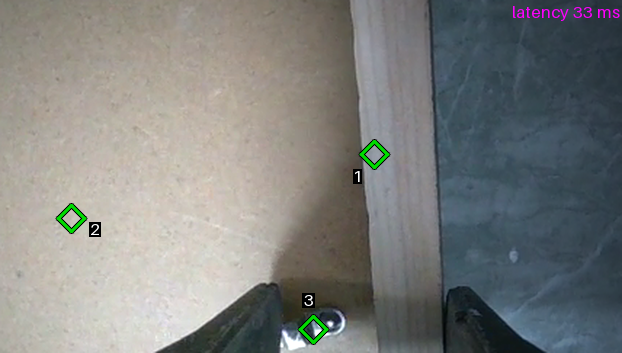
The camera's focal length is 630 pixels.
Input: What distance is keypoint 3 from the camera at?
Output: 15.4 centimeters
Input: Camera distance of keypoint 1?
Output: 13.5 centimeters
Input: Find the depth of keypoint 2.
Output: 16.2 centimeters
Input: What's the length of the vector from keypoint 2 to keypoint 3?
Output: 6.5 centimeters
